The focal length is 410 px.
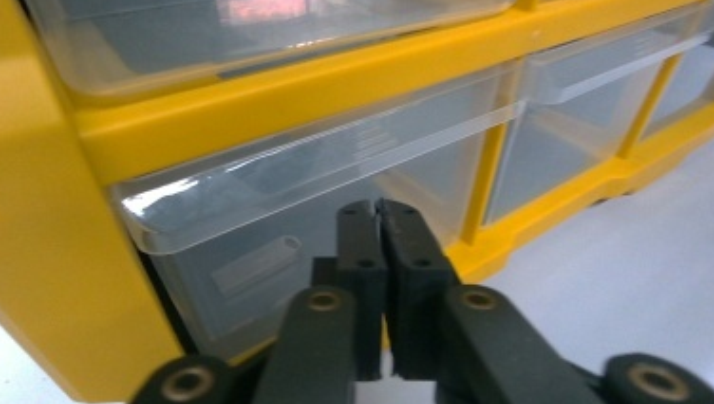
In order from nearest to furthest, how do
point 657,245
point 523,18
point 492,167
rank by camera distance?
point 523,18, point 492,167, point 657,245

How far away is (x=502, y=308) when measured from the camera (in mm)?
65

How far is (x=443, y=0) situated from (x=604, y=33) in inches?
2.81

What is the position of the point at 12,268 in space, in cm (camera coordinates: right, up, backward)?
(-5.7, -1.1, -6.5)

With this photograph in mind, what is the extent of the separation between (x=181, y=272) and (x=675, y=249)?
236 millimetres

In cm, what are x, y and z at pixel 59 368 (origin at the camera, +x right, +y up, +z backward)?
(-6.1, -3.4, -8.1)

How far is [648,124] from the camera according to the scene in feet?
0.778

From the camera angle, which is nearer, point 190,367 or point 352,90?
point 190,367

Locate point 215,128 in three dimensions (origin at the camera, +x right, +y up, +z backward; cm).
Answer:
(-2.8, 1.4, -8.0)

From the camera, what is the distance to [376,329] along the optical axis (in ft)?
0.246

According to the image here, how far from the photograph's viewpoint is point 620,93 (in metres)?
0.196

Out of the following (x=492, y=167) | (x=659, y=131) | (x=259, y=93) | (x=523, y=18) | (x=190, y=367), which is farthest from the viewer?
(x=659, y=131)

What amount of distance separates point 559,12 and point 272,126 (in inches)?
3.75

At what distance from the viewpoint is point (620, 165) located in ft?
0.749

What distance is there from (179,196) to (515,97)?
0.334 ft

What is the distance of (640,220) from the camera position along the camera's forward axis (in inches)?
9.10

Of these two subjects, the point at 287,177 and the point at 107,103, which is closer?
the point at 107,103

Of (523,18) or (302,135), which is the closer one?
(302,135)

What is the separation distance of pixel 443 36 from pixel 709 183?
249mm

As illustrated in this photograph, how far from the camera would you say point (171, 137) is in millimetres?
75

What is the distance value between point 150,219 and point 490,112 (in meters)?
0.096

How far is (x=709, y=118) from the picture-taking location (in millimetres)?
271

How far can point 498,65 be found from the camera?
0.396 ft
